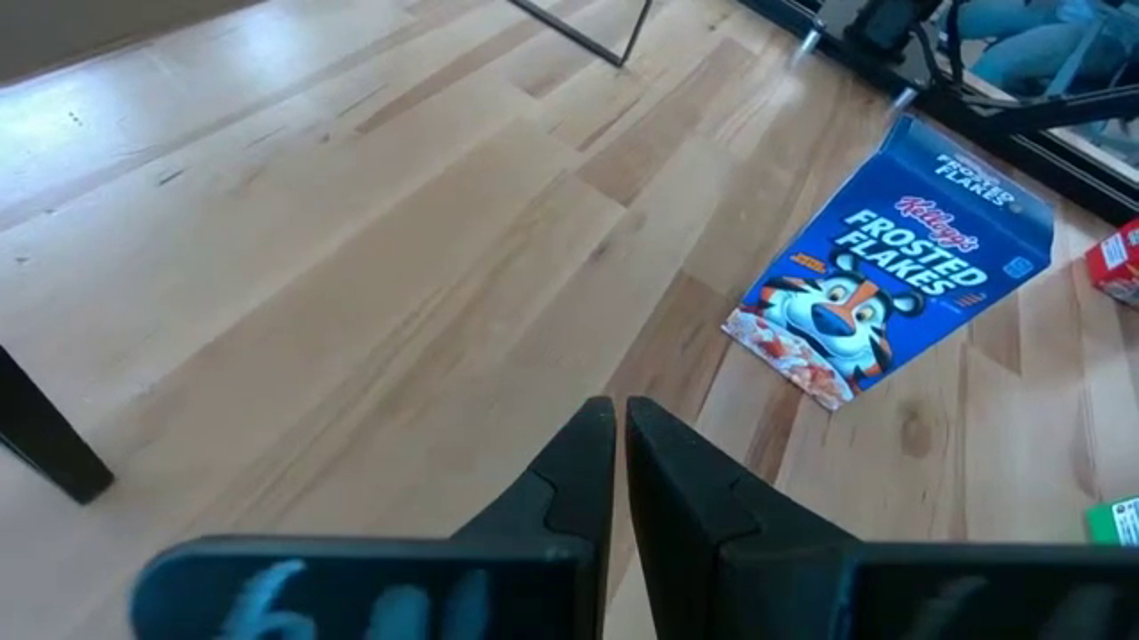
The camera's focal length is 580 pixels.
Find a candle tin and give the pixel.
Candle tin not found
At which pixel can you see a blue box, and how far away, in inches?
(892,267), 9.2 inches
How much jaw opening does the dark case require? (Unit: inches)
No dark case visible
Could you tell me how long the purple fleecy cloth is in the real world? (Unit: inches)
Not in this picture
